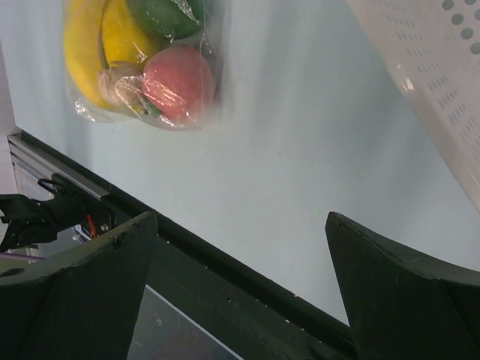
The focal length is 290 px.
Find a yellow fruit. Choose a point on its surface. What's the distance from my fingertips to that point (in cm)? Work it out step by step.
Where the fingertips would meet: pixel (241, 215), depth ≈ 14.9 cm
Yellow fruit: pixel (127, 44), depth ≈ 30.8 cm
Forward = object depth − fingertip depth = 30.8 − 14.9 = 15.9 cm
Right of the fingertips ≈ -12.1 cm
Down from the fingertips ≈ -16.3 cm
Distance = √(forward² + right² + down²) = √(15.9² + (-12.1)² + (-16.3)²) = 25.8 cm
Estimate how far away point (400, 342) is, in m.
0.080
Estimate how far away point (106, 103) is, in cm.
32.9
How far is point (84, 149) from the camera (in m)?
0.529
